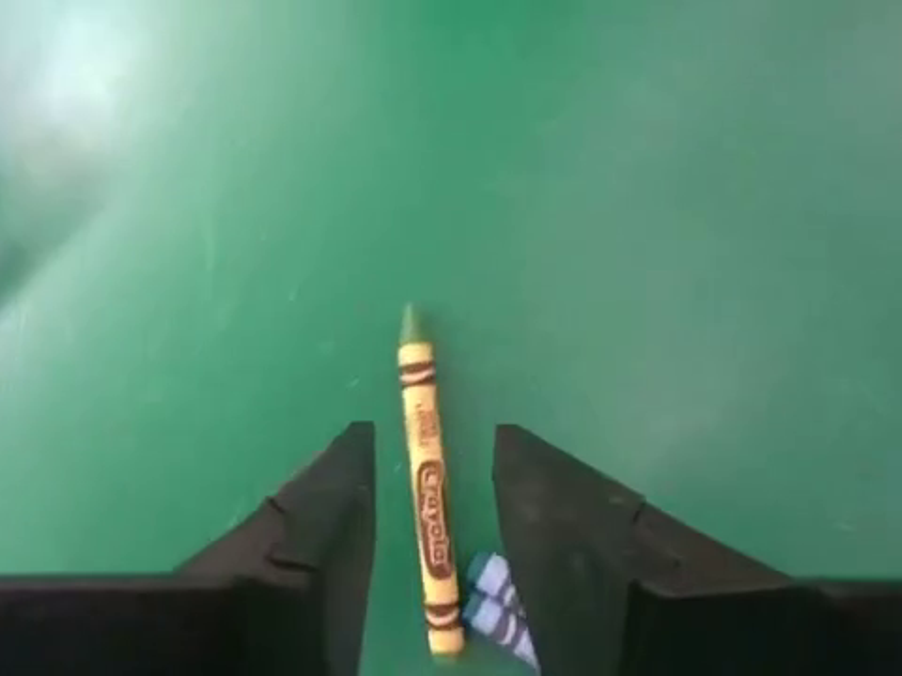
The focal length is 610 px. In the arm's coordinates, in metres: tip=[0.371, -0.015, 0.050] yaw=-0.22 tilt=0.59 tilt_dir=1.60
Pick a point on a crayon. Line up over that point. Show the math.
Crayon: at (416, 355)
Going straight down, the gripper lands at: (454, 459)
Gap right in the image ≈ -0.009 m
Gap up in the image ≈ 0.027 m
Image right, in the arm's axes = (cos(yaw), sin(yaw)) = (cos(-0.22), sin(-0.22)) = (0.976, -0.218)
Image up, in the arm's axes = (-sin(yaw), cos(yaw)) = (0.218, 0.976)
Move = gap right × image right + gap up × image up = -0.009 × (0.976, -0.218) + 0.027 × (0.218, 0.976) = (-0.003, 0.028) m
Goal = tip + move = (0.371, -0.015) + (-0.003, 0.028) = (0.368, 0.013) m
Distance to move = √((-0.003)² + 0.028²) = 0.028 m
Lined up before moving (within 0.02 m)? 0.028 ≥ 0.02, so no
